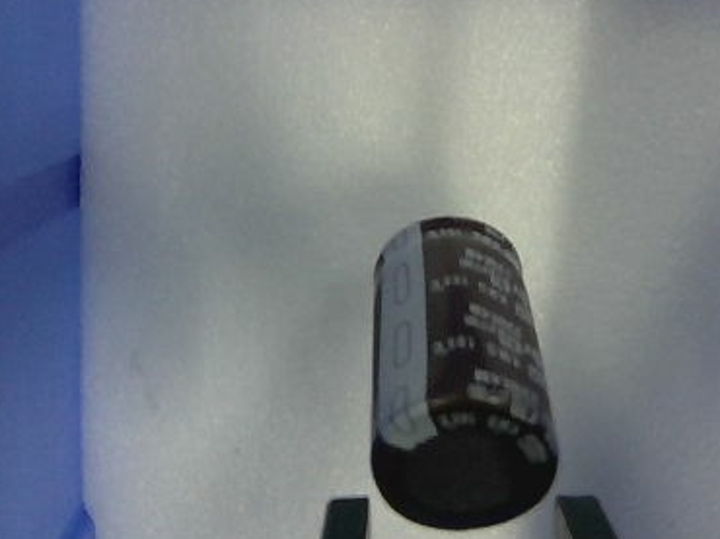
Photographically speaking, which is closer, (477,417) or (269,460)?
(477,417)

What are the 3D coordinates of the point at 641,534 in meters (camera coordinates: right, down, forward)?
(0.069, 0.065, 0.222)

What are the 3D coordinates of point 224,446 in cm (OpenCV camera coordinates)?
(-3.2, 4.2, 21.7)

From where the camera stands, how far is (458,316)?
5.85 inches

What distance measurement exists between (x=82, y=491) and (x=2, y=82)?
103mm

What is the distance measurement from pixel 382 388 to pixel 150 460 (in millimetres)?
93

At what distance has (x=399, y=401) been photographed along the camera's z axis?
140mm

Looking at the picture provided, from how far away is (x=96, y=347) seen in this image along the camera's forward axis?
0.693 ft

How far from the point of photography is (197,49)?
0.194 m

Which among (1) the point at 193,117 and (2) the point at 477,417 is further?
(1) the point at 193,117

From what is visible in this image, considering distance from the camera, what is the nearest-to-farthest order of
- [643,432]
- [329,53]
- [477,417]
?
[477,417] → [329,53] → [643,432]

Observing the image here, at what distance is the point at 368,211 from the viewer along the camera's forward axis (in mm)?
203

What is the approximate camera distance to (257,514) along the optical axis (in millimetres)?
221

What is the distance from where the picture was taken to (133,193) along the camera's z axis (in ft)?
0.664

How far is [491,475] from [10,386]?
0.095 m

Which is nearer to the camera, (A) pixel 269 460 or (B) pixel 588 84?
(B) pixel 588 84

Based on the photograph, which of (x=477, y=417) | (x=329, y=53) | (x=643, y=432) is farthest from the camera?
(x=643, y=432)

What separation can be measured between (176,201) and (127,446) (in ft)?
0.197

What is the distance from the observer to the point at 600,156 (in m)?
0.199

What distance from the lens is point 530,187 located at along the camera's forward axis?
201 millimetres

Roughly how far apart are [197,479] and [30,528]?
41mm

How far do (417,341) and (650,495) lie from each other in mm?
104

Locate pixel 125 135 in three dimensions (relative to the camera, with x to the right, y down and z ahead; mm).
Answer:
(-51, -30, 199)
